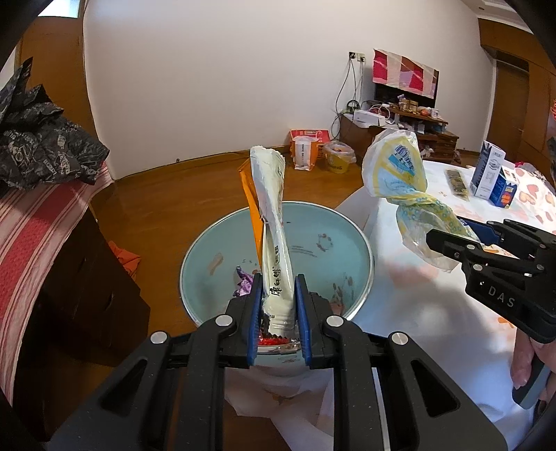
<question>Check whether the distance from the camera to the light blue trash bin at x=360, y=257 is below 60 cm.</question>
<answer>Yes</answer>
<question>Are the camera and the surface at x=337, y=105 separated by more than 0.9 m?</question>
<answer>Yes</answer>
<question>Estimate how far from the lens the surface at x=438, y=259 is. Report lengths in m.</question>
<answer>0.154 m</answer>
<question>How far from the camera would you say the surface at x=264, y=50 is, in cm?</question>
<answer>132.5 cm</answer>
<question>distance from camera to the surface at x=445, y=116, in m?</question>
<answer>1.917 m</answer>
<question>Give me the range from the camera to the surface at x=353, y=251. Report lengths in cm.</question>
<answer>25.6 cm</answer>
